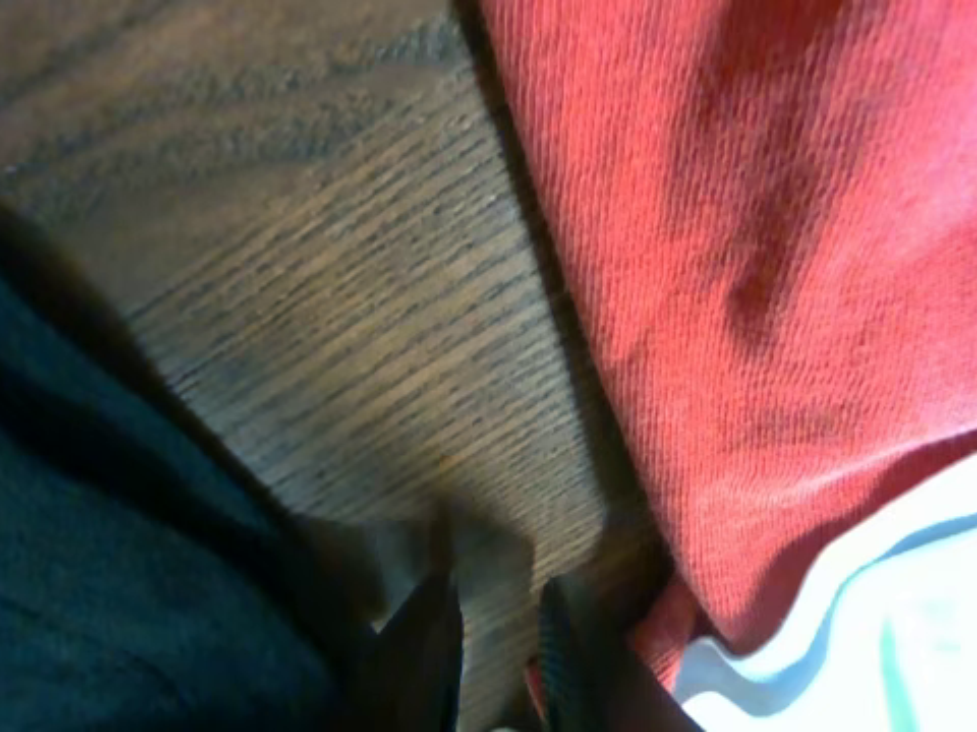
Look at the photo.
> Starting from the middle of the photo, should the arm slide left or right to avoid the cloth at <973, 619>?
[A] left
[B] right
A
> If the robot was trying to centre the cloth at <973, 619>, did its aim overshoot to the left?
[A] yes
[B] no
A
